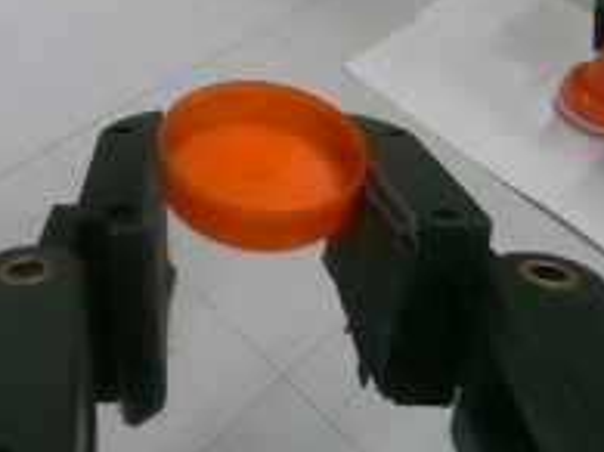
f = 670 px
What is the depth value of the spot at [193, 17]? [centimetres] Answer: 23.5 centimetres.
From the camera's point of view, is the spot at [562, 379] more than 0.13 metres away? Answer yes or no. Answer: No.
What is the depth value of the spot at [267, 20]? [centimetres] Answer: 24.1 centimetres.
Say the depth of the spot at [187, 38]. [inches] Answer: 8.9 inches.
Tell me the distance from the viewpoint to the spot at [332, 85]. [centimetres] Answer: 22.8 centimetres.
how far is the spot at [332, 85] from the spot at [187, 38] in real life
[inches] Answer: 2.0 inches.
